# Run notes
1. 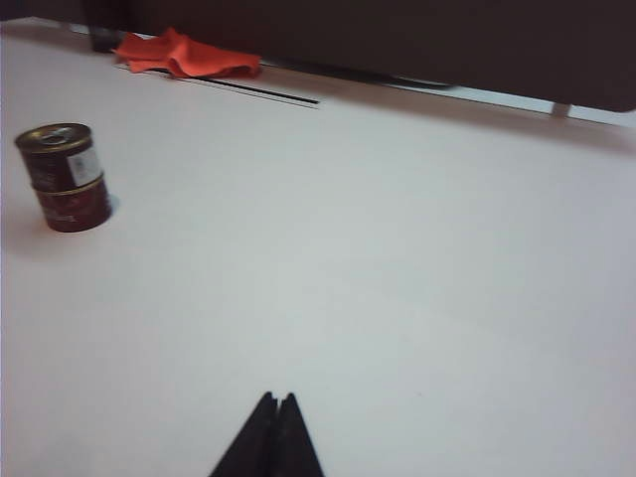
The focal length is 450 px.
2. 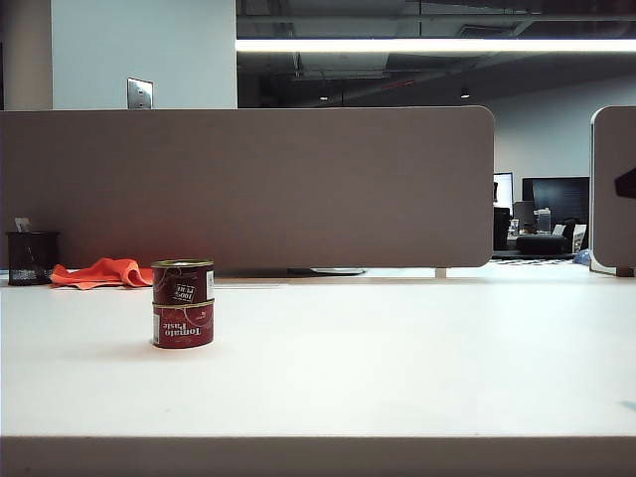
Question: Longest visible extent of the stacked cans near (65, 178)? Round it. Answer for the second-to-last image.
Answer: approx. 9 centimetres

